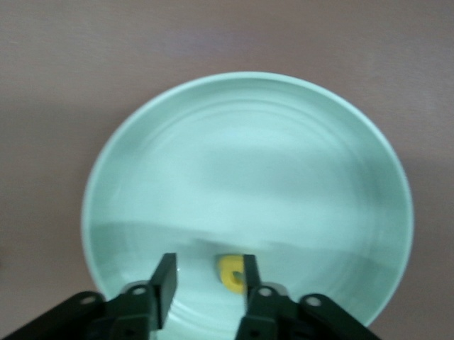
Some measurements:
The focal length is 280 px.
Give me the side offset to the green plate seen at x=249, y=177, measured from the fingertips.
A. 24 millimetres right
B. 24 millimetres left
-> A
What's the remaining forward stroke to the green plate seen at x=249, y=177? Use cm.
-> 2.1 centimetres
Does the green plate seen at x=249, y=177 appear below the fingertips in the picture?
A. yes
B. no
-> B
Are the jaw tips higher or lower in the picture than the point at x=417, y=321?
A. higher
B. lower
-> A
